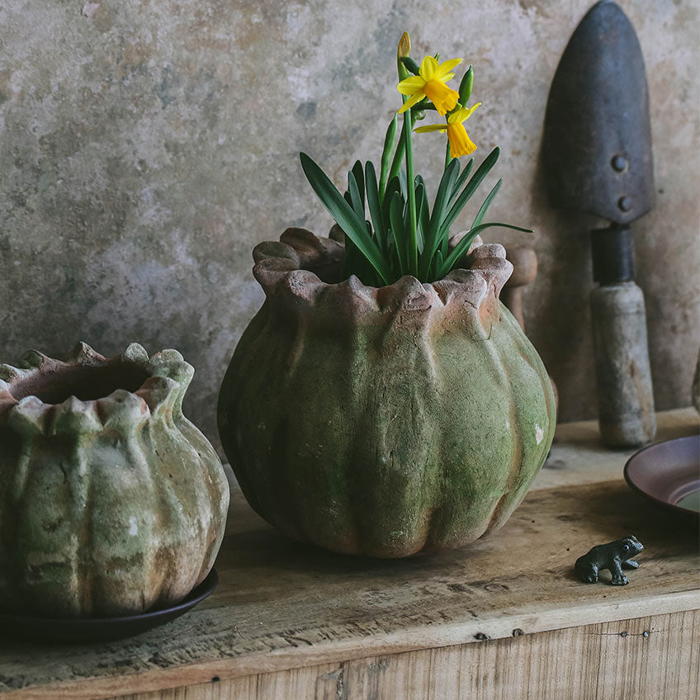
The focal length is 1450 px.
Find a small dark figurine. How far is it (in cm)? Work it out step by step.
Pixel: (609, 560)
Opposite edges: (577, 574), (642, 546)
Apparent span = √((642 − 577)² + (574 − 546)²) = 71 px
Actual span ≈ 4.1 cm
Distance from the camera = focal length × actual span ÷ apparent span = 1450 × 4.1 ÷ 71 = 83.7 cm
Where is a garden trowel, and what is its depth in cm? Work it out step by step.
Pixel: (612, 195)
Opposite edges: (592, 7), (625, 446)
Apparent span = √((625 − 592)² + (446 − 7)²) = 440 px
Actual span ≈ 32.8 cm
Distance from the camera = focal length × actual span ÷ apparent span = 1450 × 32.8 ÷ 440 = 108.1 cm
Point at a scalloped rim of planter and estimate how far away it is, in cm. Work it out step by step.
Pixel: (409, 291)
Opposite edges: (253, 269), (503, 284)
Apparent span = √((503 − 253)² + (284 − 269)²) = 250 px
Actual span ≈ 14.6 cm
Distance from the camera = focal length × actual span ÷ apparent span = 1450 × 14.6 ÷ 250 = 84.7 cm
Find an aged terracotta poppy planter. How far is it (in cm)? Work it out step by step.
Pixel: (382, 404)
Opposite edges: (234, 355), (546, 454)
Apparent span = √((546 − 234)² + (454 − 355)²) = 327 px
Actual span ≈ 18.7 cm
Distance from the camera = focal length × actual span ÷ apparent span = 1450 × 18.7 ÷ 327 = 82.9 cm
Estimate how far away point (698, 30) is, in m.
1.124
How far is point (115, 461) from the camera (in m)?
0.751
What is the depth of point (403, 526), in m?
0.824
